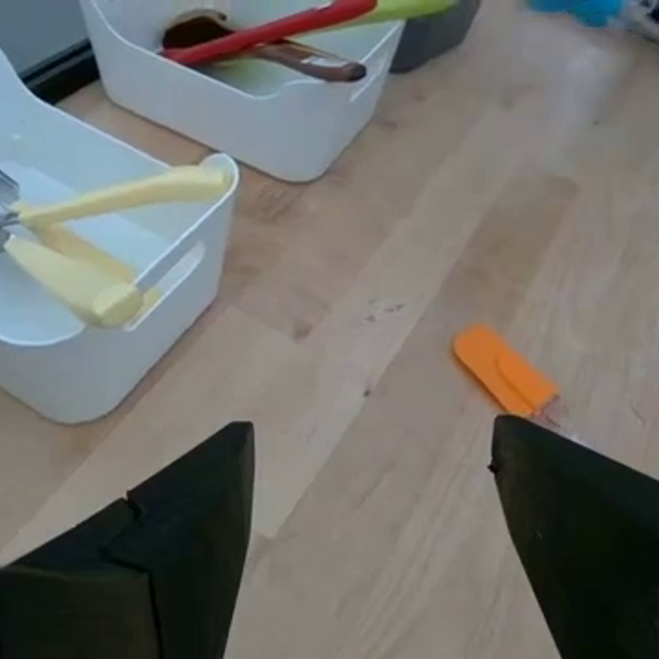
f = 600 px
Relative to the camera, the orange spatula sits at a depth of 32 cm.
Measured end to end, the orange spatula is approximately 6 cm.
